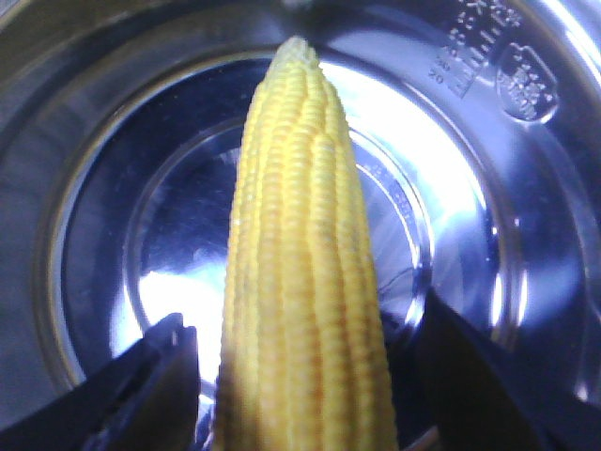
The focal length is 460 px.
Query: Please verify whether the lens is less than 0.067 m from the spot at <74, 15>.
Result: no
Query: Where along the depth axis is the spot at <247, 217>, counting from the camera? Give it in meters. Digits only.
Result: 0.114
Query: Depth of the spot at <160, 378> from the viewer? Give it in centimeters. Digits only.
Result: 9.0
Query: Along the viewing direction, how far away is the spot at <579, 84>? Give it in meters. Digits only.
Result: 0.143
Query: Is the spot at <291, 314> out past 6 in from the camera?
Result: no
